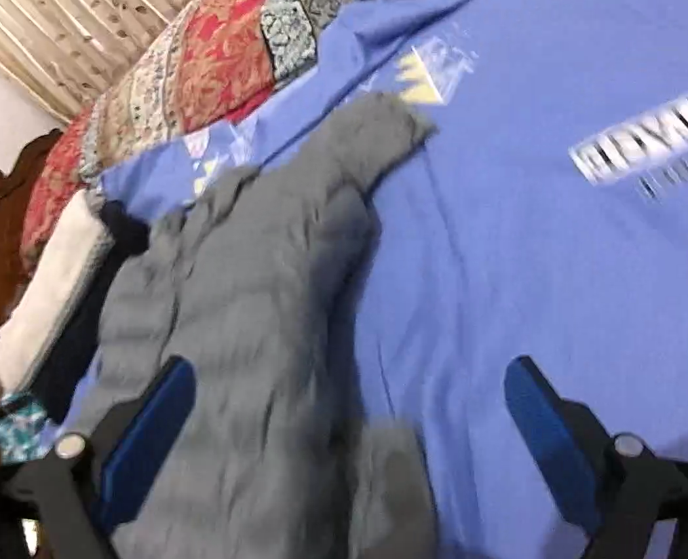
Locate the grey garment and estimate the distance from the camera (mm).
Answer:
column 238, row 366, 246 millimetres
